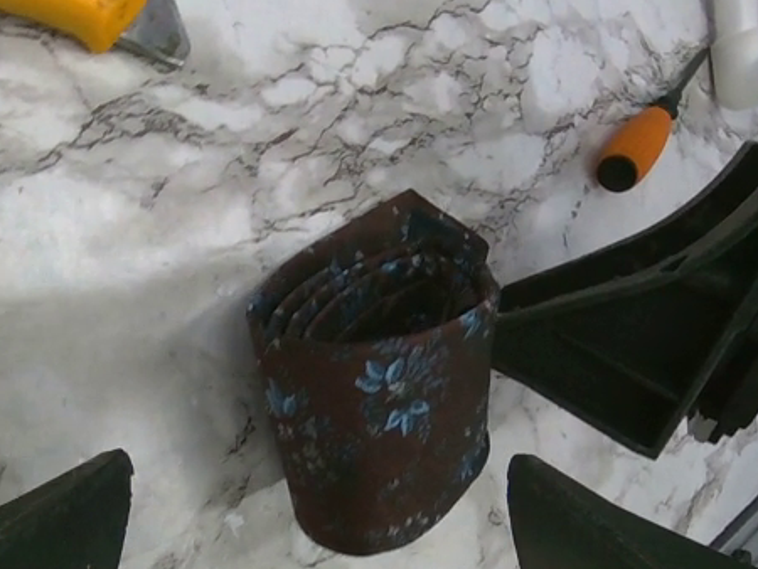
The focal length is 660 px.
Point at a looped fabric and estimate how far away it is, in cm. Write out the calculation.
Position in the image: (373, 325)
Edge pixels: (266, 400), (491, 350)
Apparent size = √((491 − 266)² + (400 − 350)²) = 230 px
Physical size ≈ 6.8 cm
Distance = focal length × physical size ÷ apparent size = 660 × 6.8 ÷ 230 = 19.5 cm
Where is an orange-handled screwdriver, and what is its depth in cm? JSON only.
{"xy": [629, 157], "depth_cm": 34.9}
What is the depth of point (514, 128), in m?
0.32
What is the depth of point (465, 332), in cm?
18.1
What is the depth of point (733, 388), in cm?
22.4
